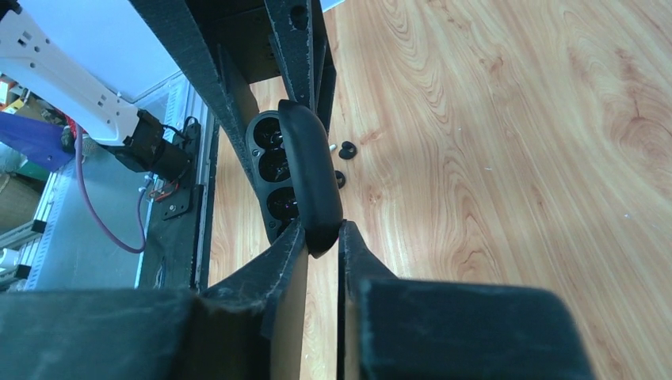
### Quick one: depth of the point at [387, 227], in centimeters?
40 cm

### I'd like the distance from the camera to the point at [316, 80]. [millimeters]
158 mm

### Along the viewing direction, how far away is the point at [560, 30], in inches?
16 in

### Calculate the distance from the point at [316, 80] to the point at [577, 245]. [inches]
12 in

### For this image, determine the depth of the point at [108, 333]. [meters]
0.03 m

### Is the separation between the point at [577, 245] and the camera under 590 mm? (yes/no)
yes

